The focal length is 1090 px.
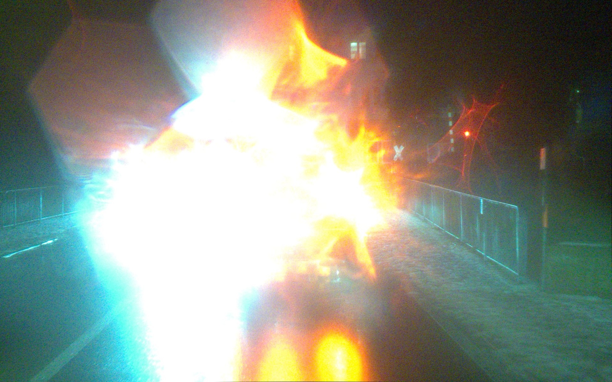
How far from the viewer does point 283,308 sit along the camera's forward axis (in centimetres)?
1317

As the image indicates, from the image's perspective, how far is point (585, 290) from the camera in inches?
465

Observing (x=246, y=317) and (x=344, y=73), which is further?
(x=344, y=73)

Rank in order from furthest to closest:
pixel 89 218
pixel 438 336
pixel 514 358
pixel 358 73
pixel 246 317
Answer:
pixel 358 73, pixel 89 218, pixel 246 317, pixel 438 336, pixel 514 358

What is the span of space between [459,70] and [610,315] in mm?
24750

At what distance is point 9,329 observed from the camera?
1035 centimetres

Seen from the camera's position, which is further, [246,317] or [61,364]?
[246,317]

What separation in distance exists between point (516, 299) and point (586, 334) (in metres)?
2.80

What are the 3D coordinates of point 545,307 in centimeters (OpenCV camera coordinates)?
(252, 125, 1138)

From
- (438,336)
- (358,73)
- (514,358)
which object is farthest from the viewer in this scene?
(358,73)

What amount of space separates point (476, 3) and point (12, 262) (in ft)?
66.7

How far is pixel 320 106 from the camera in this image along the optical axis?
73.2 metres

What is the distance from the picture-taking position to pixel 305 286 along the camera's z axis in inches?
522

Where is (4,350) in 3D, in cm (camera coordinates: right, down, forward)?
(-250, 136, 913)

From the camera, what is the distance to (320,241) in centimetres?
1322

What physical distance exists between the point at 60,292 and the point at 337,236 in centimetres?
343

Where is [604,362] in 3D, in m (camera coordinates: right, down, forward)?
(2.22, 1.29, 8.07)

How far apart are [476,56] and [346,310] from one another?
23.8 metres

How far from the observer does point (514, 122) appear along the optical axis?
31.4 metres

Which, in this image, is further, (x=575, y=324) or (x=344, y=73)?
(x=344, y=73)

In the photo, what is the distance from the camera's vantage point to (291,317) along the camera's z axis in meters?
13.3

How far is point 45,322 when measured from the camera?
10858 millimetres

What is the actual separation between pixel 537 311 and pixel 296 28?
64247 mm
